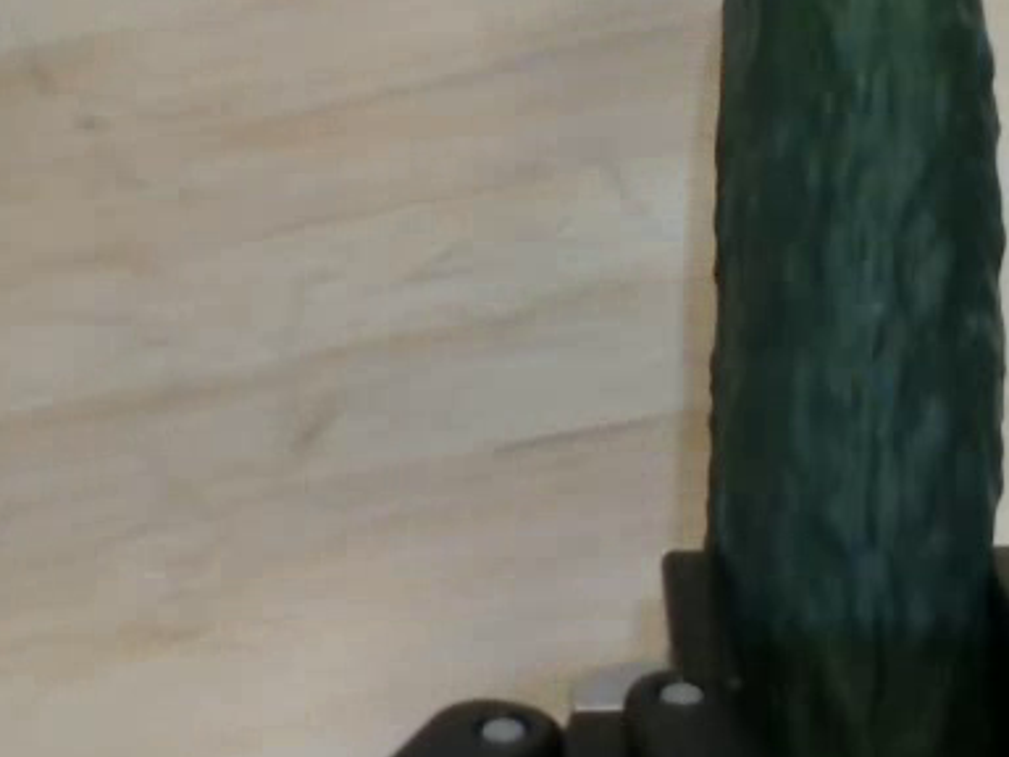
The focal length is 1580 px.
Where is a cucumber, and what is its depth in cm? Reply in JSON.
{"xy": [860, 424], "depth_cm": 16.1}
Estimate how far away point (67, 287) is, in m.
0.303
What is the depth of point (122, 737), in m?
0.289
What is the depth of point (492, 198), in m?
0.291
